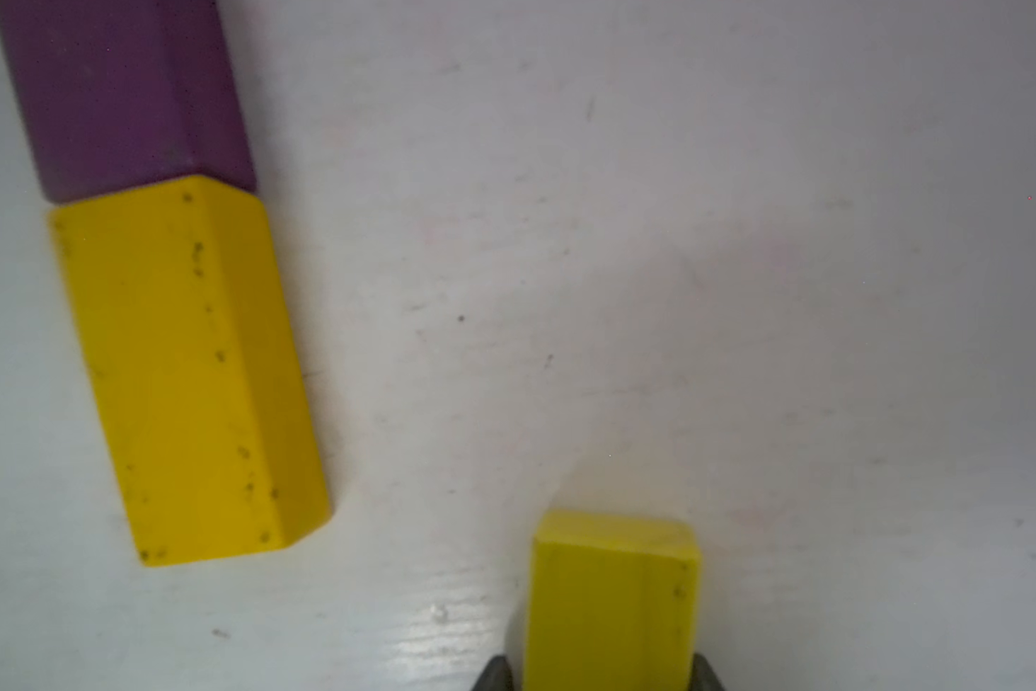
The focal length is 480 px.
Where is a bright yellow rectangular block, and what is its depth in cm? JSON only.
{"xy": [613, 569], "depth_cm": 7.5}
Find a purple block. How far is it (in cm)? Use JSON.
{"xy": [117, 59], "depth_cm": 6.6}
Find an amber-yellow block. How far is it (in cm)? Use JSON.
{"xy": [165, 250], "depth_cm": 6.9}
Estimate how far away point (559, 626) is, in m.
0.08
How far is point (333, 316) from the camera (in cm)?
8.1
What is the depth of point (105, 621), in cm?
9.0
